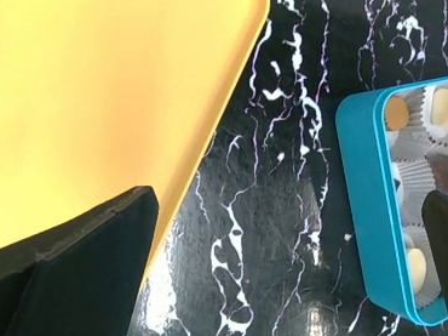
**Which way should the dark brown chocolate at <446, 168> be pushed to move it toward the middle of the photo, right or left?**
Left.

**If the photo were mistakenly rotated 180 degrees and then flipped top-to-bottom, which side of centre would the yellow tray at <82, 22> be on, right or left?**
Right.

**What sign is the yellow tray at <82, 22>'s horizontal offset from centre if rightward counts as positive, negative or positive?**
Negative.

